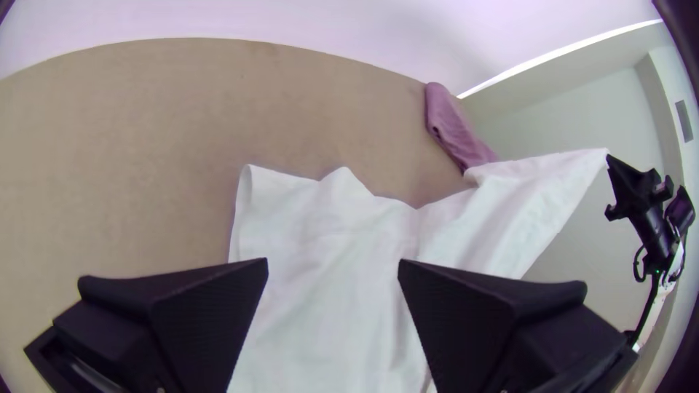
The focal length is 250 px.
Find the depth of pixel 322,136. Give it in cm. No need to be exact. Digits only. 29
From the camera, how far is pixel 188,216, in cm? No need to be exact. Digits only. 18
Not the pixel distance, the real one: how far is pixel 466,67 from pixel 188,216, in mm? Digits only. 758
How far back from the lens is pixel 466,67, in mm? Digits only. 577
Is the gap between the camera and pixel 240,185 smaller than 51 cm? yes
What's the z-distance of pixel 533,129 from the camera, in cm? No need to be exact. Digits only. 123
